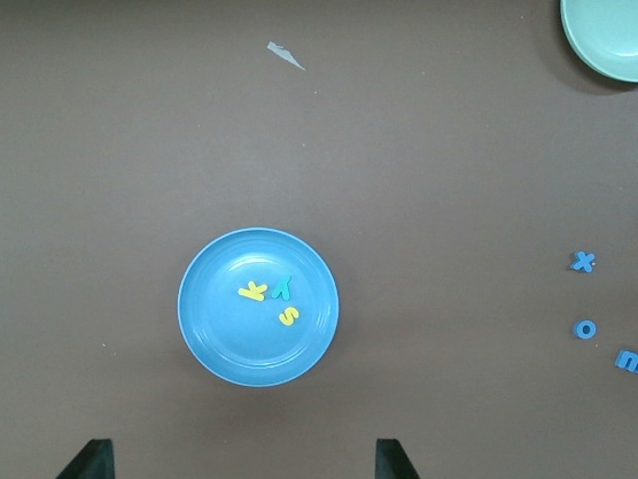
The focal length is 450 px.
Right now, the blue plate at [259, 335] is 0.401 metres from the gripper tips.
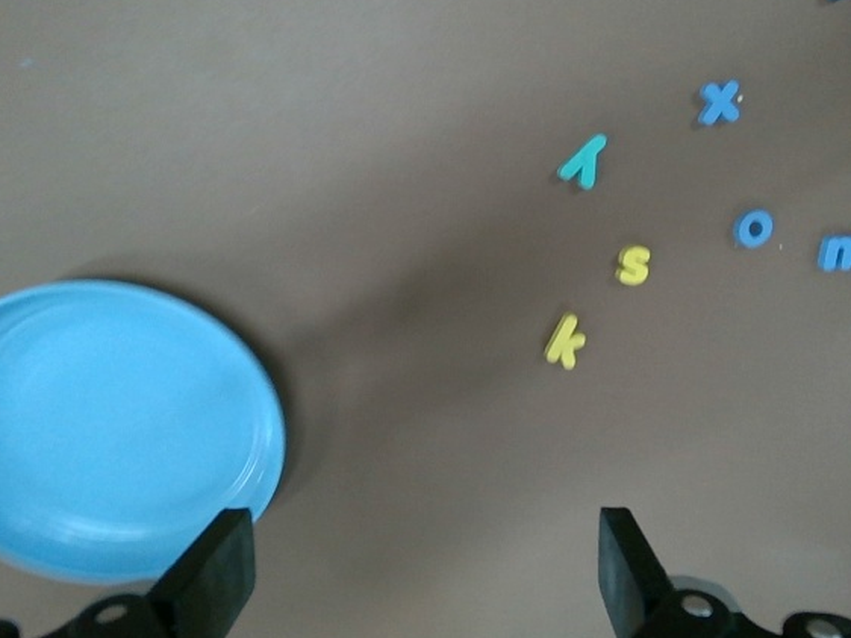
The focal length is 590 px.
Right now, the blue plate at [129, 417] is 0.273 metres from the gripper tips.
